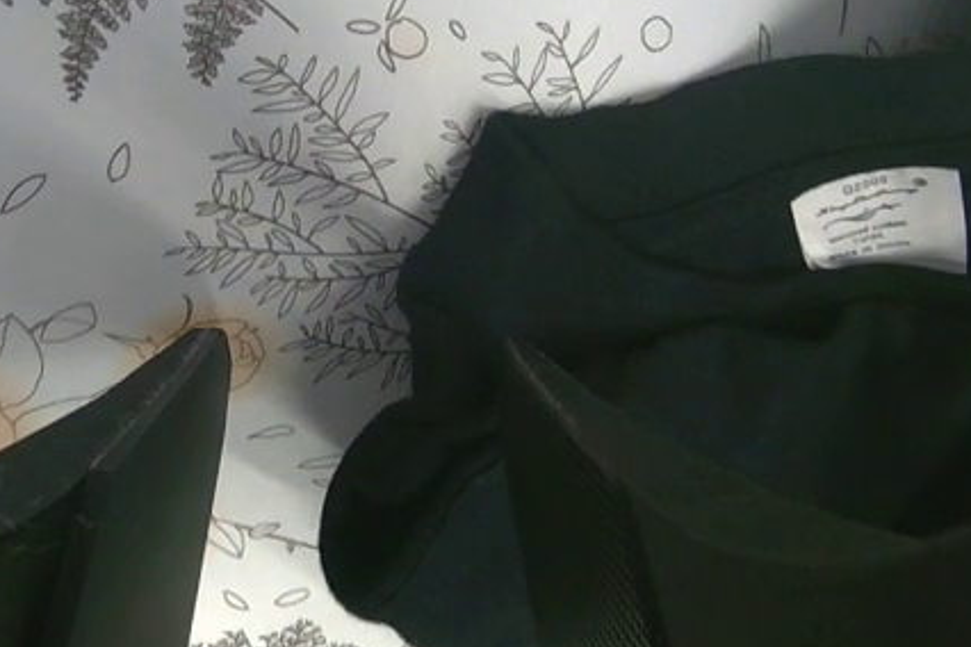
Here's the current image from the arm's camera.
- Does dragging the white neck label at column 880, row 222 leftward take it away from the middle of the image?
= no
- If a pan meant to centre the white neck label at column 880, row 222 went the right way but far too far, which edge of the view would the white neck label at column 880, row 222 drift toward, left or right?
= left
